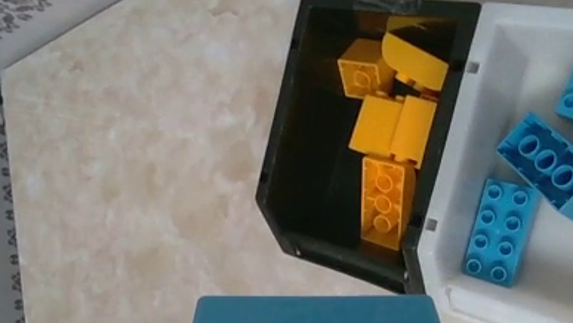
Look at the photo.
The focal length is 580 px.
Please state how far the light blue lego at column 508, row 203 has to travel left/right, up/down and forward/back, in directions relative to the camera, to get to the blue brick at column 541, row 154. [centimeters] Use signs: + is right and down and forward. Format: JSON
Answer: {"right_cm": 1.3, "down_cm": -2.8, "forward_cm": -1.9}
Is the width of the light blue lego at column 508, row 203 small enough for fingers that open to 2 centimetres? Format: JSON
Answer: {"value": false}
